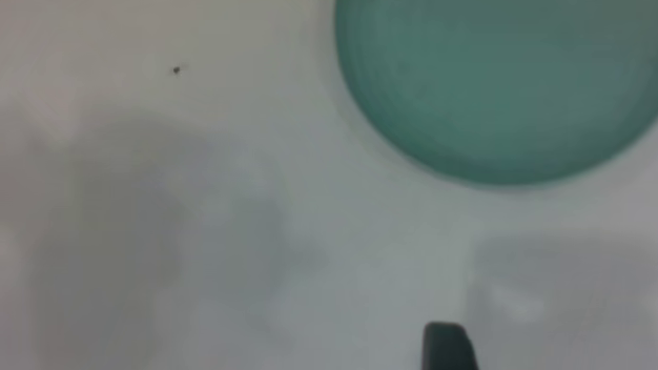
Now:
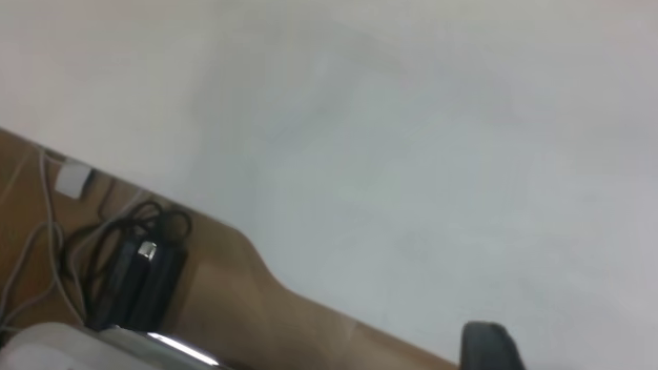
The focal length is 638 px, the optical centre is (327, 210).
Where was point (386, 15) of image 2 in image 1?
[300, 195]
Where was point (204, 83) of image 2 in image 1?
[107, 294]
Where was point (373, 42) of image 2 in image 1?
[290, 230]
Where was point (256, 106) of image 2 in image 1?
[168, 317]
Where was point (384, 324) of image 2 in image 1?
out of view
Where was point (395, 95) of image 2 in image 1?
[321, 292]
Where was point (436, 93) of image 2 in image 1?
[367, 286]
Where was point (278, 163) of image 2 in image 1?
out of view
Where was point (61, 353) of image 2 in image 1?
out of view
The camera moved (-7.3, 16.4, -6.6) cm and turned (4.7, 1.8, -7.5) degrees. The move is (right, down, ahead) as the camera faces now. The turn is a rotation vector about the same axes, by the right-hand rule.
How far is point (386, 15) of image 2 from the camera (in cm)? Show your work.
Same point in image 1: (300, 195)
Lens distortion: small
With the camera's turn undone = (300, 195) rotated by (-4.7, -1.8, 7.5) degrees = (279, 243)
Disparity in y = 243 − 15 = 228 px
Pixels from centre = 243 − 210 = 33 px
Depth = (focal length × move down − pixels from centre × move ahead) / disparity = (638 × 16.4 − 33 × (-6.6)) / 228 = (10463.2 − (-217.8)) / 228 = 10681 / 228 = 46.8 cm
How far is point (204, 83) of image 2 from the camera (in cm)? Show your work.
Same point in image 1: (107, 294)
Lens distortion: small
With the camera's turn undone = (107, 294) rotated by (-4.7, -1.8, 7.5) degrees = (69, 317)
Disparity in y = 317 − 83 = 234 px
Pixels from centre = 317 − 210 = 107 px
Depth = (focal length × move down − pixels from centre × move ahead) / disparity = (638 × 16.4 − 107 × (-6.6)) / 234 = (10463.2 − (-706.2)) / 234 = 11169.4 / 234 = 47.7 cm
